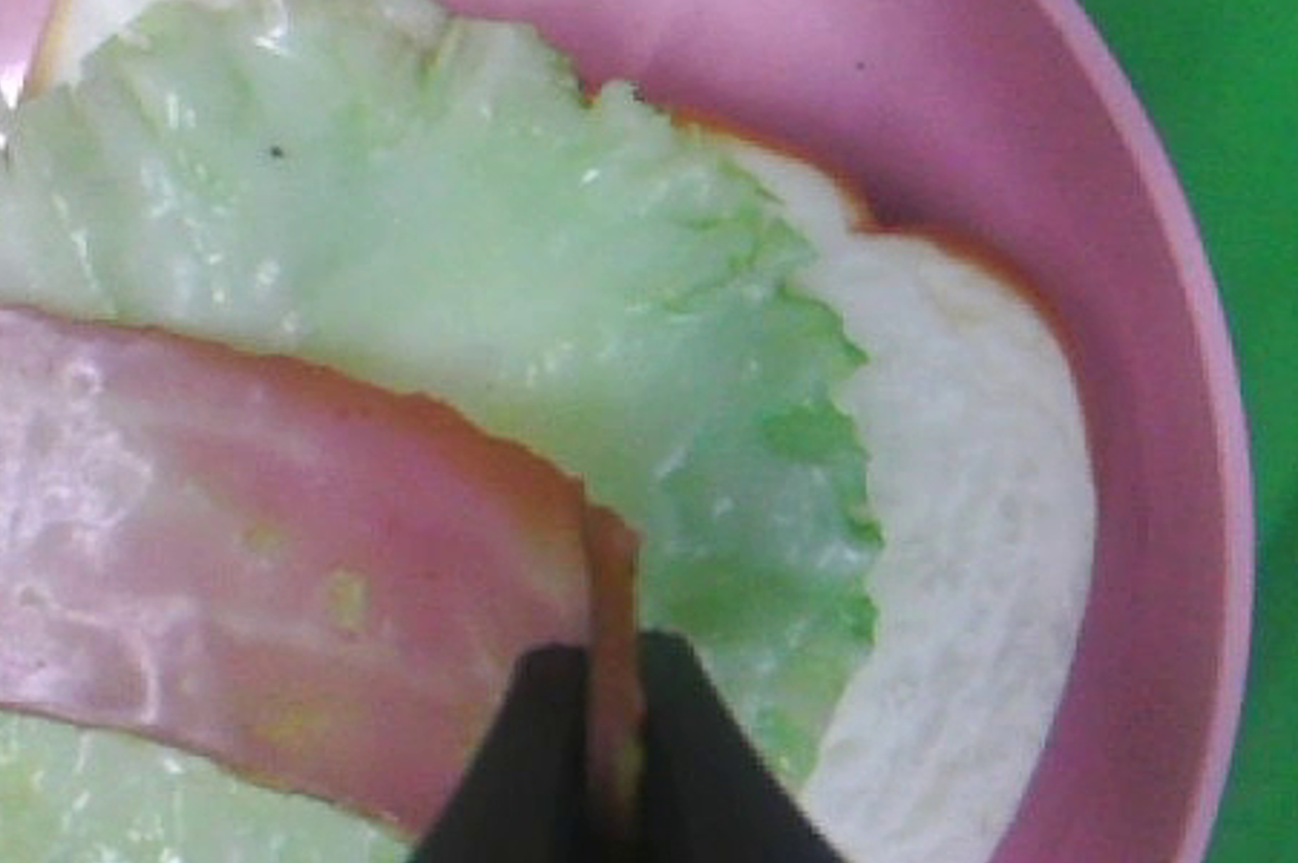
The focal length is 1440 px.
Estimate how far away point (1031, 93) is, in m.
0.162
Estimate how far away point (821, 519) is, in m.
0.161
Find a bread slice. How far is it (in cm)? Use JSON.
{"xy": [954, 484], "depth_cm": 16.5}
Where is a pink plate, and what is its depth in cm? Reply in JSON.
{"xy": [1155, 458], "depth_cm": 17.0}
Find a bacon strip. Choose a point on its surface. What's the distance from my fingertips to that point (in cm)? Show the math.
Where the fingertips would meet: at (580, 749), depth: about 12.0 cm
Bacon strip: at (151, 545), depth: about 13.8 cm
Ahead = object depth - fingertip depth = 13.8 - 12.0 = 1.8 cm
Right of the fingertips: about -4.1 cm
Down from the fingertips: about -1.5 cm
Distance = sqrt(ahead^2 + right^2 + down^2) = sqrt(1.8^2 + (-4.1)^2 + (-1.5)^2) = 4.7 cm
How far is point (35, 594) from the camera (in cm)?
13.9
